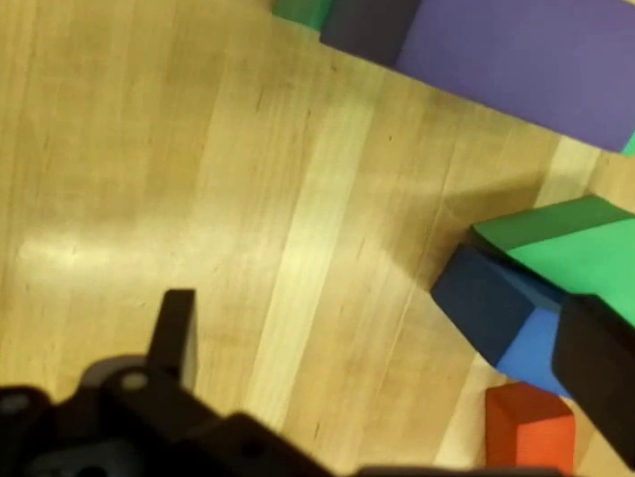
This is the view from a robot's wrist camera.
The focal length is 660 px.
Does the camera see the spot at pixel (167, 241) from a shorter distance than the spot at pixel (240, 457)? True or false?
False
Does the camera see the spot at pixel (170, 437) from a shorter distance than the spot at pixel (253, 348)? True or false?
True
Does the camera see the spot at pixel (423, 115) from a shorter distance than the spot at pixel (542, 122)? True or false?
False
